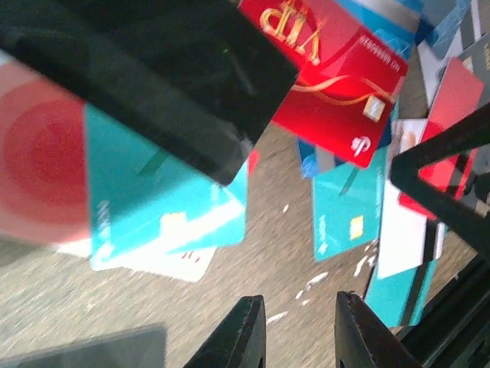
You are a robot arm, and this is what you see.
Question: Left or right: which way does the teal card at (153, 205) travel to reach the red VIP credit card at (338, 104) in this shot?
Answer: right

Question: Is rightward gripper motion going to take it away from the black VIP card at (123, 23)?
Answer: Yep.

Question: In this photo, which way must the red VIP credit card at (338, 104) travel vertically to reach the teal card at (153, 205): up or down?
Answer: down

